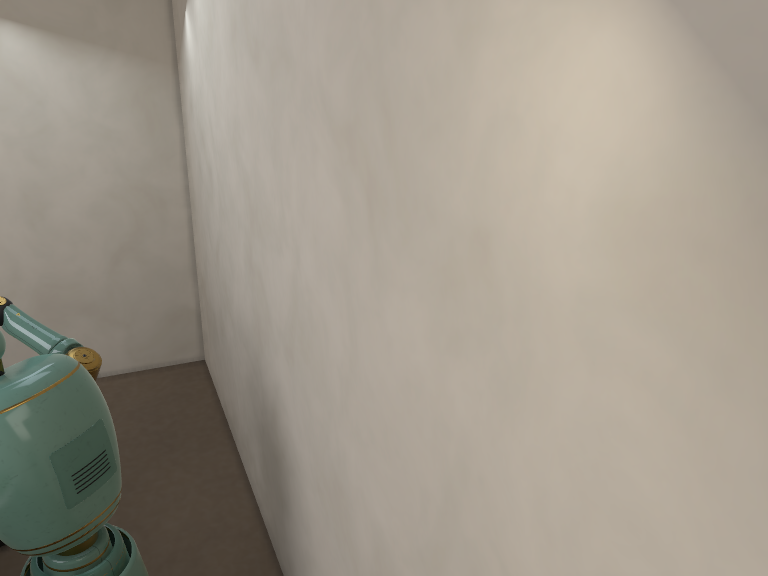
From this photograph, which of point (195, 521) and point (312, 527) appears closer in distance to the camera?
point (312, 527)

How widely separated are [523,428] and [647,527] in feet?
0.677

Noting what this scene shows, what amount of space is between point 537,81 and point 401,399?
65.0 centimetres

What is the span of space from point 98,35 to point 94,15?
0.298 ft

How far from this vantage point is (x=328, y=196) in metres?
1.398

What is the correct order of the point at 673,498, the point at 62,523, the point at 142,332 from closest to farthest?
the point at 673,498 → the point at 62,523 → the point at 142,332

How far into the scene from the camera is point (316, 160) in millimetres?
1442

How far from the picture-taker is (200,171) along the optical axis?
3.134 m

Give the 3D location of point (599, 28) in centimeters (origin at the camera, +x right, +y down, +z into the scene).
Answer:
(20.1, -24.2, 60.4)

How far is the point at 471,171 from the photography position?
0.846 metres

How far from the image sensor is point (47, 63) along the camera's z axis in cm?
314.5

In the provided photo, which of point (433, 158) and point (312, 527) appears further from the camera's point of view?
point (312, 527)

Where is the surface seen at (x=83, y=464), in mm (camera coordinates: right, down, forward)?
(-776, 456, 1672)

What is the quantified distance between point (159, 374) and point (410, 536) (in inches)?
118.18

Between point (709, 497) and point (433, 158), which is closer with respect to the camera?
point (709, 497)

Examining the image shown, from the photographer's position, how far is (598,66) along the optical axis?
2.006ft

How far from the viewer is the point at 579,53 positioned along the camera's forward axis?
0.632 metres

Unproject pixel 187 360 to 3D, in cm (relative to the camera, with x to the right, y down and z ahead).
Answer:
(-121.7, 44.9, 401.2)

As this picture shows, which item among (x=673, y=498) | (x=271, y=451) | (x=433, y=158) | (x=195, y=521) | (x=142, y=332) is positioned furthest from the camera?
(x=142, y=332)

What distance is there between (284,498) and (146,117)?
217.9 cm

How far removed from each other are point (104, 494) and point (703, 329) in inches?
65.57

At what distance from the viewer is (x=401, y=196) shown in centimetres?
105.5

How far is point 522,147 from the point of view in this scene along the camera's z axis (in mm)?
738
